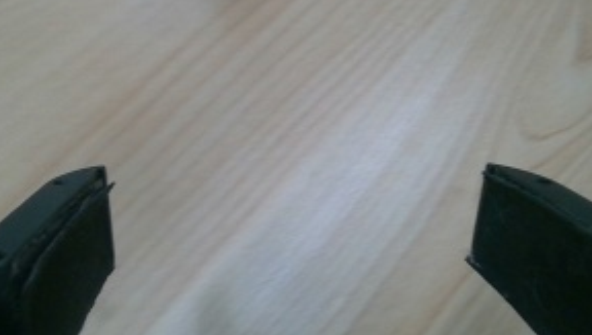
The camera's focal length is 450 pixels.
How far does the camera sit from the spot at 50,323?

Somewhere near 7 cm.

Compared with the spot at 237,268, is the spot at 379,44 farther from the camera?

yes

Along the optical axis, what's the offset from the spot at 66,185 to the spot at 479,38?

11 cm.

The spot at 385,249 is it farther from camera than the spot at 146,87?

no

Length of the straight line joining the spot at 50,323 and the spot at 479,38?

I get 18 cm.

